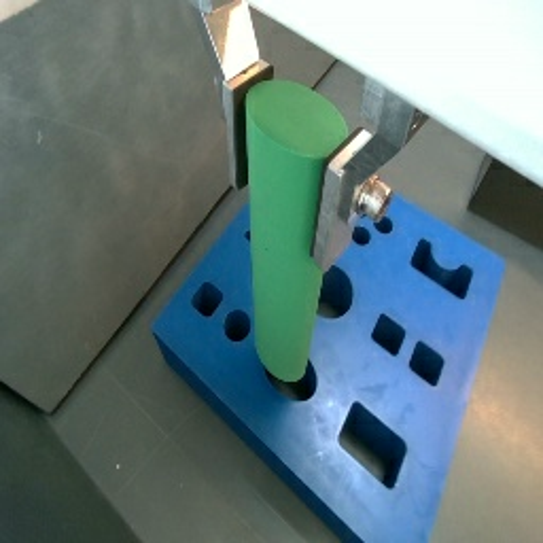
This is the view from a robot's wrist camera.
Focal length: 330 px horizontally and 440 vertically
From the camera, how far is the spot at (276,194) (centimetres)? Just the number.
13

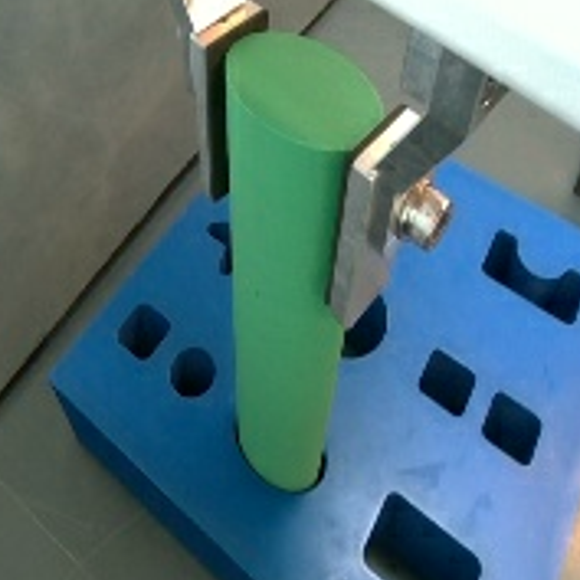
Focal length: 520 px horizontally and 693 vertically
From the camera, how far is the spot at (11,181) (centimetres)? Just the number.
30

